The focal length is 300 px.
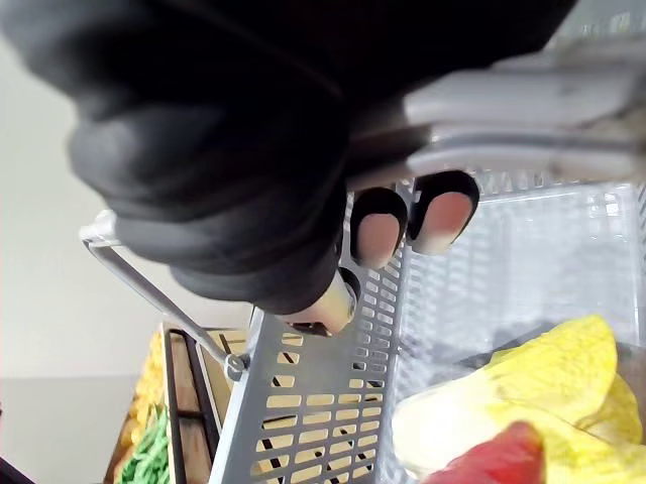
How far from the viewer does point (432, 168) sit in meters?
0.073

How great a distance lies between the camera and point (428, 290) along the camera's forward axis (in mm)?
317

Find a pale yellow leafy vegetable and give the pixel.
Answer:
(535, 393)

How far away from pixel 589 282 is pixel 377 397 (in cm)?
20.0

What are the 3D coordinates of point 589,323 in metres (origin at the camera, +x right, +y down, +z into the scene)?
(0.173, 0.044, 0.190)

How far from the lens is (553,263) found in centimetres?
25.8

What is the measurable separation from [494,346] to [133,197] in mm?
296

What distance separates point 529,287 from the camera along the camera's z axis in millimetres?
264

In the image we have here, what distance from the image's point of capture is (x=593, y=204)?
25.3 centimetres

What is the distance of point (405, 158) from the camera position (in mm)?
73

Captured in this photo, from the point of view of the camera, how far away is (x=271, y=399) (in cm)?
18.7

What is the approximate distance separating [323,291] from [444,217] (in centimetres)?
4.5

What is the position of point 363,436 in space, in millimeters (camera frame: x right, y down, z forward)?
(43, 162, 270)

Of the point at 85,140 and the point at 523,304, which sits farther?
the point at 523,304

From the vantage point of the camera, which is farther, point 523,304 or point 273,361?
point 523,304

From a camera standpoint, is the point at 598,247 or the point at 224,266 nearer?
the point at 224,266

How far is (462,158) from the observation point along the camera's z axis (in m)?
0.069
